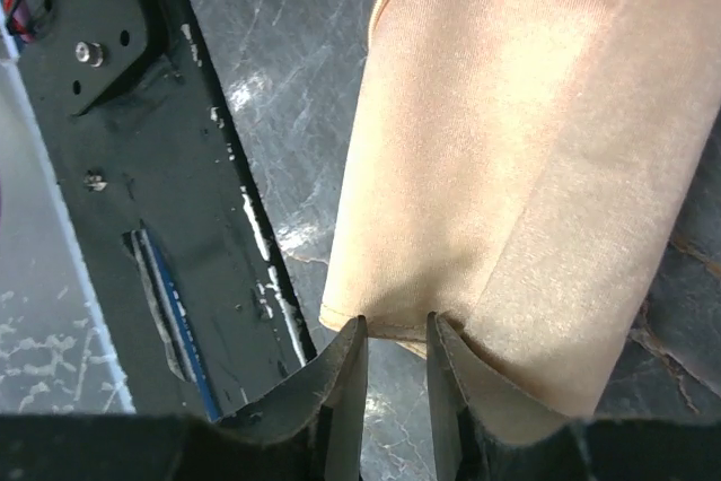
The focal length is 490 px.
Q1. How big is the sideways gap from the hand to the napkin at (524, 169), and which way?
A1. 0.035 m to the right

Q2. which way to nudge the arm for the black base rail at (170, 225), left or right
A2. Left

Q3. gripper pushed 0.06 m where it points... still short of the napkin at (524, 169)? (Y/N)
A3. N

Q4. what is distance of the black base rail at (170, 225) to the camera
A4. About 0.210 m

